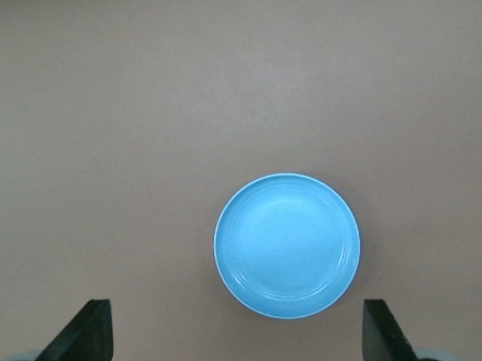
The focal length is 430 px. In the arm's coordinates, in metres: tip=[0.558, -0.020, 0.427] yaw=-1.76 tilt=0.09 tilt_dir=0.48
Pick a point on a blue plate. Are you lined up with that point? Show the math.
Blue plate: pixel (288, 235)
Spot straight below the gripper: (276, 186)
Offset right in the image: about 0.015 m
Offset up in the image: about -0.068 m
Image right, in the arm's axes = (cos(yaw), sin(yaw)) = (cos(-1.76), sin(-1.76)) = (-0.188, -0.982)
Image up, in the arm's axes = (-sin(yaw), cos(yaw)) = (0.982, -0.188)
Move = offset right * image right + offset up * image up = 0.015 * (-0.188, -0.982) + (-0.068) * (0.982, -0.188) = (-0.070, -0.002) m
New position = tip + move = (0.558, -0.020) + (-0.070, -0.002) = (0.488, -0.022) m
Length of the move = sqrt((-0.070)^2 + (-0.002)^2) = 0.070 m
Lined up (within 0.02 m)? 0.070 >= 0.02, so no
